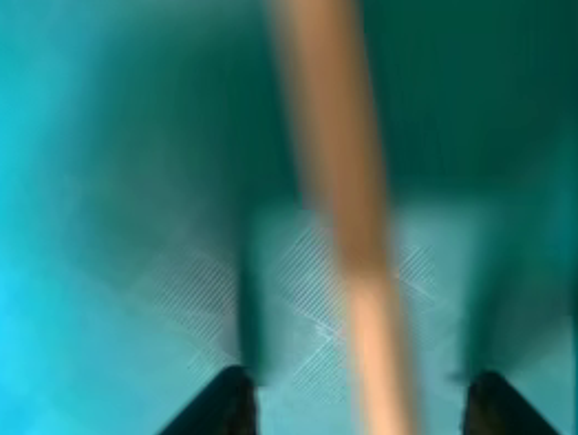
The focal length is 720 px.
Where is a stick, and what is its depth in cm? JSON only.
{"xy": [318, 82], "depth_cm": 8.6}
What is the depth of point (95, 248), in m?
0.10
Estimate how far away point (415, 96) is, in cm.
8.7
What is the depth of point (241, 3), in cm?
8.2
